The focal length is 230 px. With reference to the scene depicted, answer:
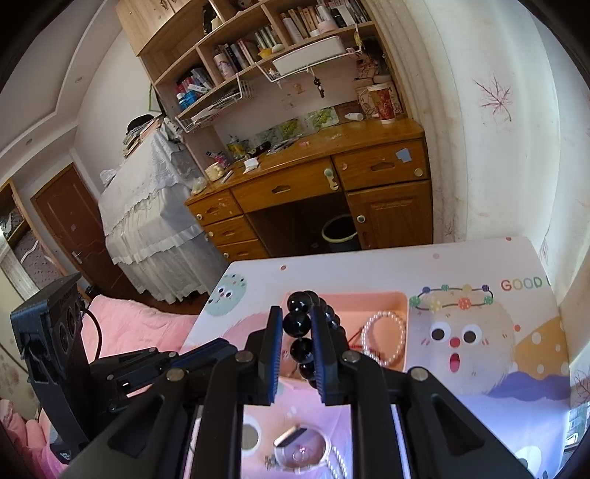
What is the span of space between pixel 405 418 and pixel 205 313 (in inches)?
18.52

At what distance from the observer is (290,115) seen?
1.141 m

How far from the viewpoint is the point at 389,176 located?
0.726 meters

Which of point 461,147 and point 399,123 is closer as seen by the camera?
point 461,147

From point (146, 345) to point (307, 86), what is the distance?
1442mm

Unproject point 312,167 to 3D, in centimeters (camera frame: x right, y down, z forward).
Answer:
(6.2, -32.2, 79.4)

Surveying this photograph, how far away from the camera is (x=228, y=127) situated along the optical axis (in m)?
1.277

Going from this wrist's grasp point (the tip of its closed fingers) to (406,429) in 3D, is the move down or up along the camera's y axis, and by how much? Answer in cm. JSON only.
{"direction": "down", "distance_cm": 1.8}

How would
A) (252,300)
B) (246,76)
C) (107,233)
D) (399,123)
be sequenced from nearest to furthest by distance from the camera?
1. (252,300)
2. (399,123)
3. (246,76)
4. (107,233)

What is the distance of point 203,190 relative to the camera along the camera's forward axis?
43.13 inches

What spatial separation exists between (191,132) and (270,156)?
592mm

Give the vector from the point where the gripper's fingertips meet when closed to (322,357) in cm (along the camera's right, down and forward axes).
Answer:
(0.9, 0.4, -4.9)

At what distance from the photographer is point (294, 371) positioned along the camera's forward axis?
0.266m

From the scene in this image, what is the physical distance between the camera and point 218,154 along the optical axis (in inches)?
50.38

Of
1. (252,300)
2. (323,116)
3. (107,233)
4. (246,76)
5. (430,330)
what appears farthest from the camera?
(107,233)

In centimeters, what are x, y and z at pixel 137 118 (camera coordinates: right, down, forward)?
(-112.9, -97.0, 108.9)

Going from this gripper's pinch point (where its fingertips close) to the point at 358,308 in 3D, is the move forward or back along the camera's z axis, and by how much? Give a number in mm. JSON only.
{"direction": "forward", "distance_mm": 177}

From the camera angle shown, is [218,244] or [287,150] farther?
[218,244]

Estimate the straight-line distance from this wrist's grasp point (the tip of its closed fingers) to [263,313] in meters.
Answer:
0.275

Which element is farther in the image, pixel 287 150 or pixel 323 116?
pixel 323 116

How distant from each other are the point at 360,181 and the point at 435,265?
551 mm

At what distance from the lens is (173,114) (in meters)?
0.985

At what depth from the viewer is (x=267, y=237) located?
3.958ft

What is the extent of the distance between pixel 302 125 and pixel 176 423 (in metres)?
1.385

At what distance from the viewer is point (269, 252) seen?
1.219 meters

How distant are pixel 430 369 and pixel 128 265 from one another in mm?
2342

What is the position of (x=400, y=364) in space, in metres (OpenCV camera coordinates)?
(0.124, 0.132, 0.224)
